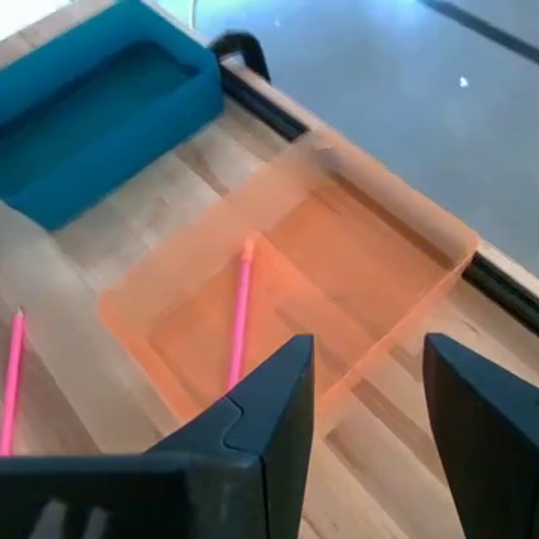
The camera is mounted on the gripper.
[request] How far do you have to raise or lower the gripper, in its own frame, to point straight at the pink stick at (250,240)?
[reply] down: 8.2 cm
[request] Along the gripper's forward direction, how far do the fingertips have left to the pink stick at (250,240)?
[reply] 35.3 cm
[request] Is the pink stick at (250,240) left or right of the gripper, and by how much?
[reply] left: 8.7 cm
